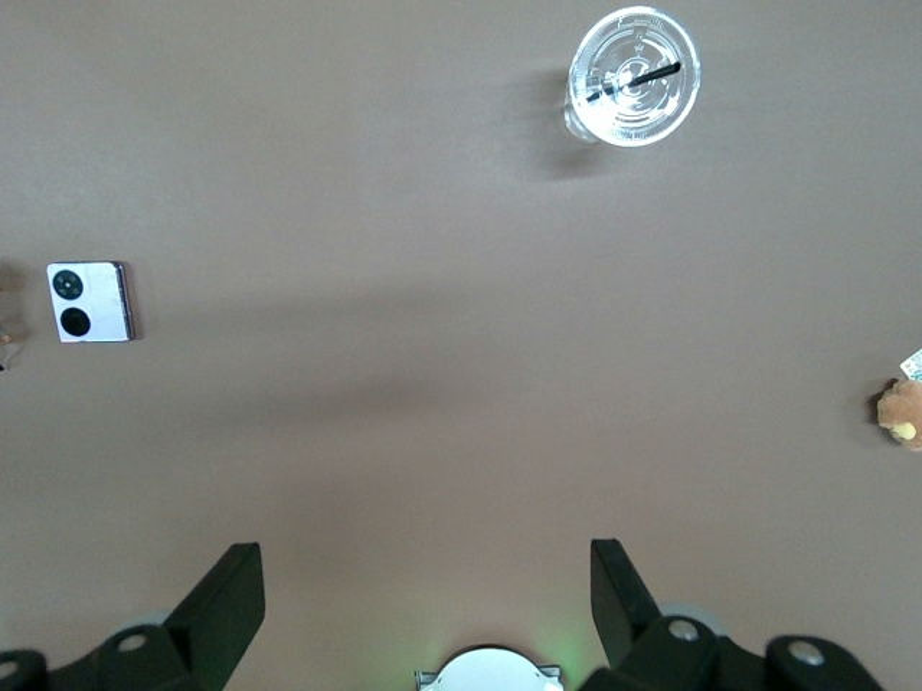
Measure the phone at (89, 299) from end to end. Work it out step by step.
Physical span ≈ 8.6 cm
Edge pixels: (84, 262), (96, 342)
Span in pixels = √((96 - 84)² + (342 - 262)²) = 81 px
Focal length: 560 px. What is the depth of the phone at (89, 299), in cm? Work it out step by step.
Distance = focal length × physical span / span in pixels = 560 × 8.6 / 81 = 59.5 cm
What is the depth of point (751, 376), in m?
0.62
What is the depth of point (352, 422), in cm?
63.4
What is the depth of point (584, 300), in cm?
59.7
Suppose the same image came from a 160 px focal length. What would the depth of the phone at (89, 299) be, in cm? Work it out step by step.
Distance = focal length × physical span / span in pixels = 160 × 8.6 / 81 = 17.0 cm
